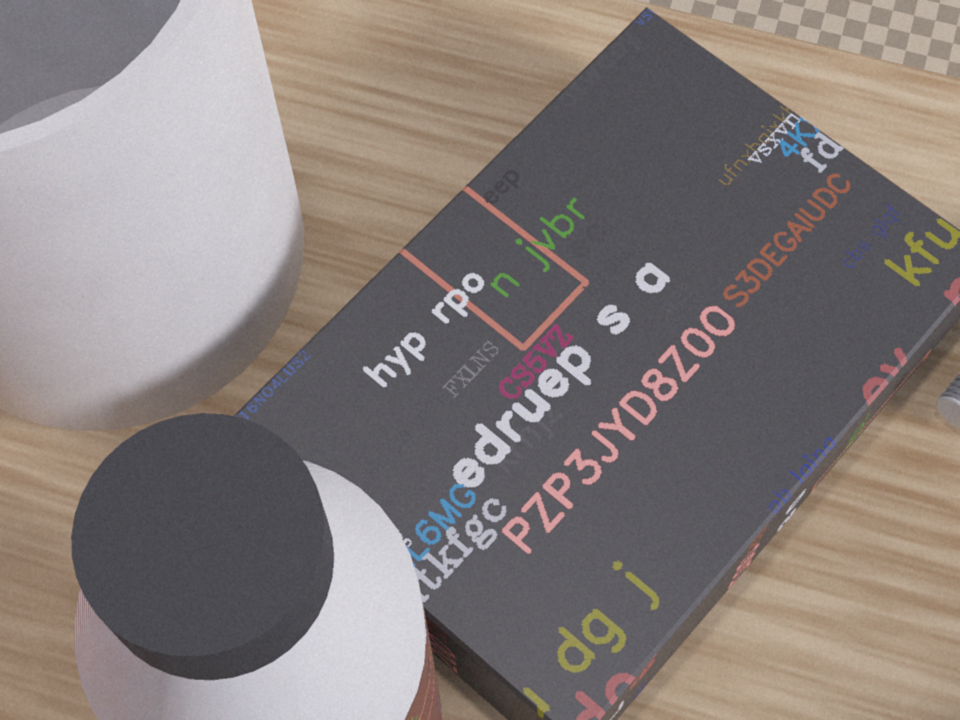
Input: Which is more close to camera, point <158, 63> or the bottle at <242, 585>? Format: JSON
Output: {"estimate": "bottle at <242, 585>"}
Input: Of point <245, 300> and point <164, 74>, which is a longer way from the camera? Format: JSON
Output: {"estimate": "point <245, 300>"}
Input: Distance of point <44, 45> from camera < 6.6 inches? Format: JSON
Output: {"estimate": false}
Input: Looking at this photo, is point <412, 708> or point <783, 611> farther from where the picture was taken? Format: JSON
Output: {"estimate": "point <783, 611>"}
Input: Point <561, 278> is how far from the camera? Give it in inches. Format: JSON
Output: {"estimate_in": 12.8}
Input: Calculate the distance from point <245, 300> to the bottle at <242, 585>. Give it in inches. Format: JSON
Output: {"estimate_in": 5.6}
